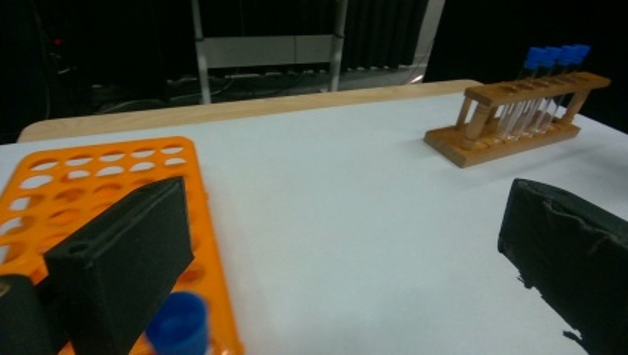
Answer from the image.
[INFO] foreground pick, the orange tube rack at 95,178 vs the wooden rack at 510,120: The orange tube rack.
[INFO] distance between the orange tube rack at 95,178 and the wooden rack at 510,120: 438 mm.
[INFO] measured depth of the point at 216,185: 312 mm.
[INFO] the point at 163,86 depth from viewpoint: 1546 mm.
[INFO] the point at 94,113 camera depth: 1654 mm.
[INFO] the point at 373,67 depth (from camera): 2579 mm.
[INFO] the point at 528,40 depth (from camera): 1098 mm.
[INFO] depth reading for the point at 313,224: 281 mm.
